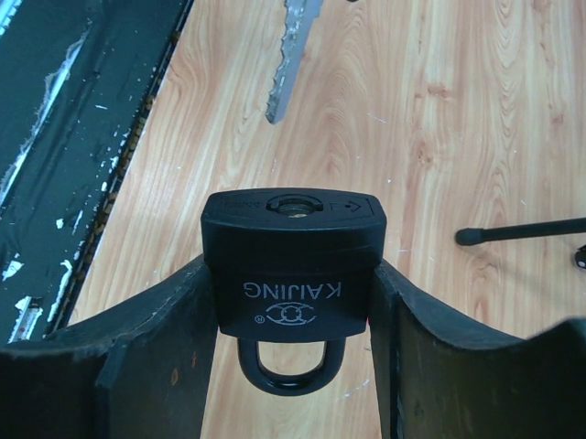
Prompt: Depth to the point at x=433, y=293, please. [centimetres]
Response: 38.2 cm

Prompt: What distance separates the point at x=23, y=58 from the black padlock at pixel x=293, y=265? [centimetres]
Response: 34.2 cm

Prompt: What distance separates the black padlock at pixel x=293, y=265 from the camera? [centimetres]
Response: 11.7 cm

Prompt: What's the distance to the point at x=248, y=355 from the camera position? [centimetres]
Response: 14.7 cm

